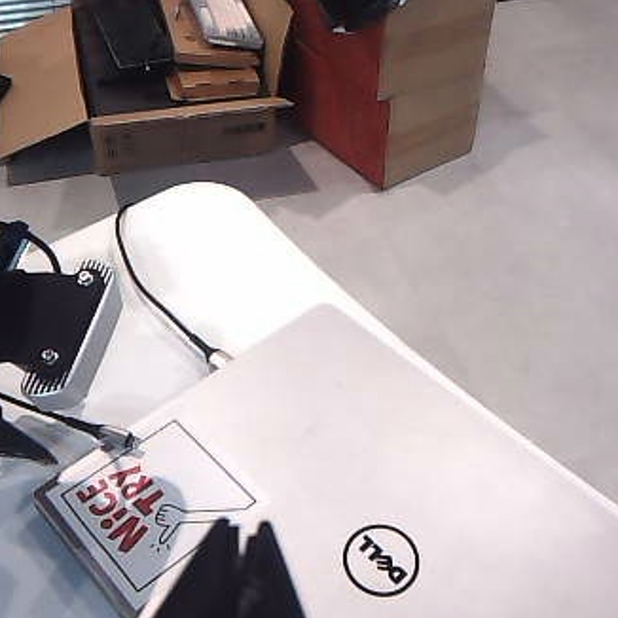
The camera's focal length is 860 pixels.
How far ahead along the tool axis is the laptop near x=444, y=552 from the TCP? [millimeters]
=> about 238 mm
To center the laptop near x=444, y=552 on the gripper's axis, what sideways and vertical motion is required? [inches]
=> 2.6 in to the right and 12.1 in down
